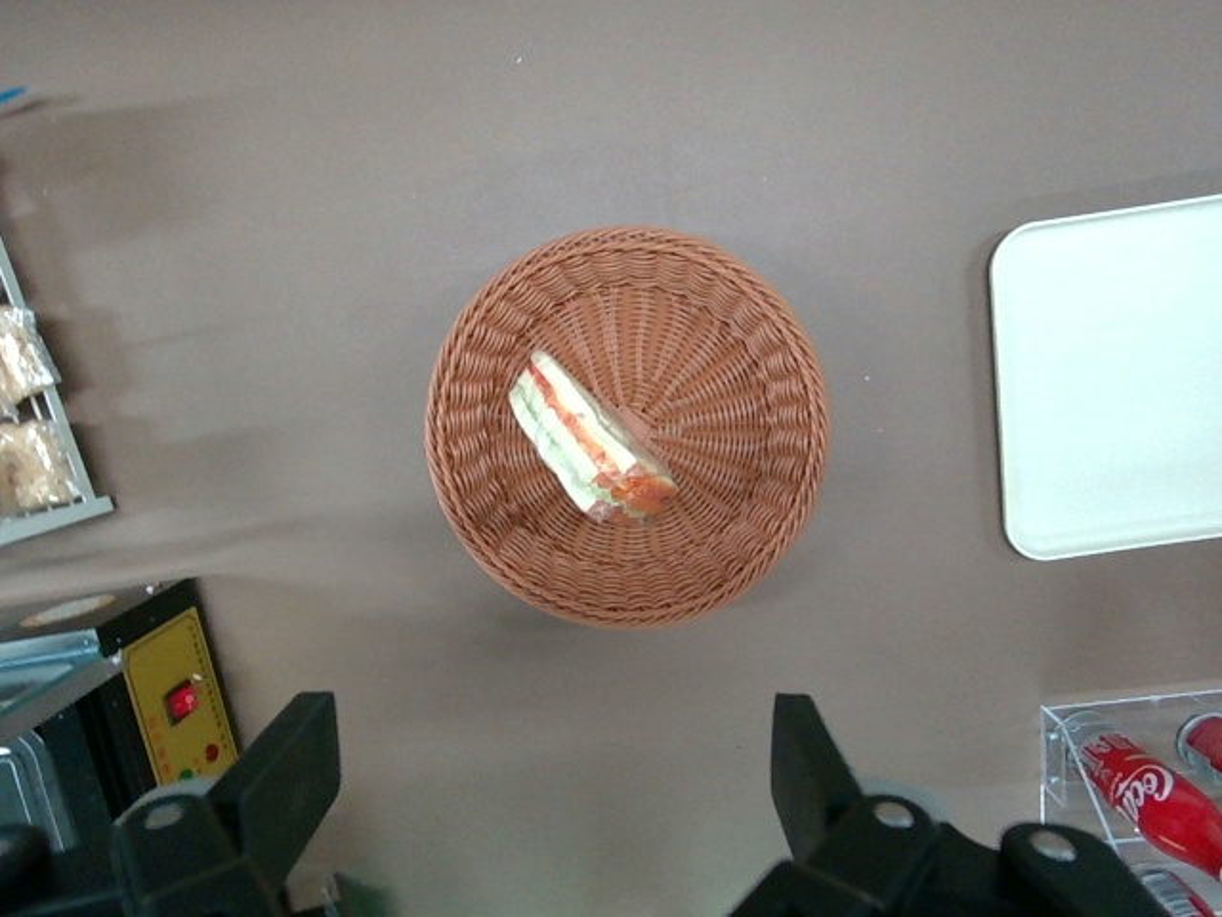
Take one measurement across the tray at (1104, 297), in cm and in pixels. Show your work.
Physical size: about 26.4 cm
Edges: (1105, 213), (1119, 549)
Size in pixels = sqrt((1119 - 1105)^2 + (549 - 213)^2) = 336 px
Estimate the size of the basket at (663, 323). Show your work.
Physical size: about 28.9 cm
Edges: (426, 427), (827, 427)
Size in pixels = 827 - 426 = 401 px
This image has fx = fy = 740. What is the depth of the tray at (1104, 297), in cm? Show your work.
Depth = focal length * physical size / size in pixels = 740 * 26.4 / 336 = 58.1 cm
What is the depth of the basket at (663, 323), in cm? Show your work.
Depth = focal length * physical size / size in pixels = 740 * 28.9 / 401 = 53.3 cm
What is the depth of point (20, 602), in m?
0.627
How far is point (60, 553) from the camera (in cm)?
61.7
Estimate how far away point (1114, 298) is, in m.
0.564
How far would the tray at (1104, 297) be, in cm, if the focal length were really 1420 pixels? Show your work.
Depth = focal length * physical size / size in pixels = 1420 * 26.4 / 336 = 111.6 cm
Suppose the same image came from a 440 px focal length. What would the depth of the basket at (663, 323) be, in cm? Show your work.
Depth = focal length * physical size / size in pixels = 440 * 28.9 / 401 = 31.7 cm
